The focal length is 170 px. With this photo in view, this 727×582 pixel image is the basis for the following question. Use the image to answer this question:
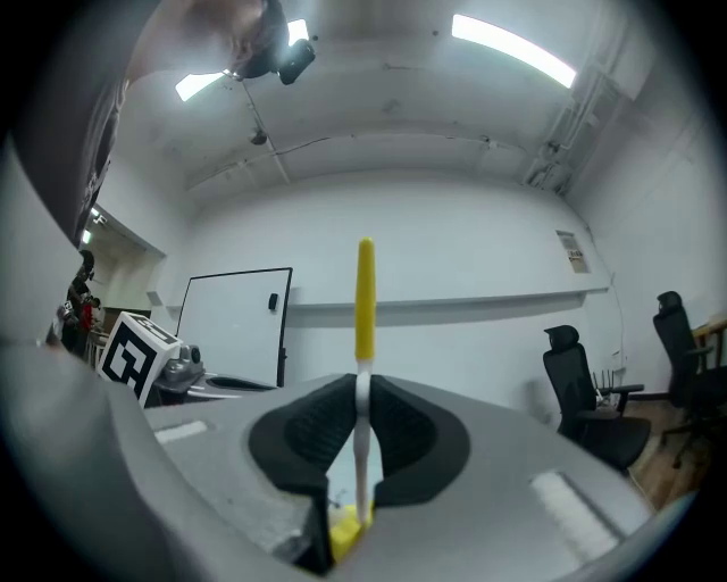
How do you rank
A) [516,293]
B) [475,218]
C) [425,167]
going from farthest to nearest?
1. [425,167]
2. [475,218]
3. [516,293]

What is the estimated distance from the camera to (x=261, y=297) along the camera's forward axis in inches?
46.57

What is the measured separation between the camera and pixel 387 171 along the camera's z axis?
1847 millimetres

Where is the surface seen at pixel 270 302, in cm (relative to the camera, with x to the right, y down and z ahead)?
(-66.8, 10.4, 112.4)

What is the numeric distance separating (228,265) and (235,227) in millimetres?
560

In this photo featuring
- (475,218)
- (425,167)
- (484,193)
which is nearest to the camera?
(475,218)

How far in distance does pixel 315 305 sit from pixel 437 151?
7.108ft

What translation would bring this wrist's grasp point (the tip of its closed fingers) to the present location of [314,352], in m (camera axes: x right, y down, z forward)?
(-0.409, 0.477, 1.215)

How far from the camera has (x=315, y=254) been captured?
146.2 cm

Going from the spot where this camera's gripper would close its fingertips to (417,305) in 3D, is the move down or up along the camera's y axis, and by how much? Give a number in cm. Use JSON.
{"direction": "down", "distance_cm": 8.6}

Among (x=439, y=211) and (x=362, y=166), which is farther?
(x=362, y=166)

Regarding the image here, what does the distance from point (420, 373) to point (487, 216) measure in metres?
1.677

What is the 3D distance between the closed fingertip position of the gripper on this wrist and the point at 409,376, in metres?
1.301

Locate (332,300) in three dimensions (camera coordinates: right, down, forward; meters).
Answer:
(-0.248, 0.094, 1.286)

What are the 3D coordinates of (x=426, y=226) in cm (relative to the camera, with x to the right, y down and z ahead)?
(57.2, -57.1, 148.2)

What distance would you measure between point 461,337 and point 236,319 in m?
1.796

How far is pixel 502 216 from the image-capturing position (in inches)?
58.27

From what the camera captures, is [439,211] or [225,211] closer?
[439,211]

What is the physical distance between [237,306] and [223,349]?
0.362 meters

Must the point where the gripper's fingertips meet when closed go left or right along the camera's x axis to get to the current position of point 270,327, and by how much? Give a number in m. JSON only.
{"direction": "left", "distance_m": 0.651}

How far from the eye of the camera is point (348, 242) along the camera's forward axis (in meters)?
1.477

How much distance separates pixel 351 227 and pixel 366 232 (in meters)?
0.153

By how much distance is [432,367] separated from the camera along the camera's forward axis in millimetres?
1200

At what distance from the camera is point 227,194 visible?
6.490ft

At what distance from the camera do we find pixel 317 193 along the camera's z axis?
178.4cm

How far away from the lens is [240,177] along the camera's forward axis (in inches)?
69.94

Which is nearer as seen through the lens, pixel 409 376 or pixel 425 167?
pixel 409 376
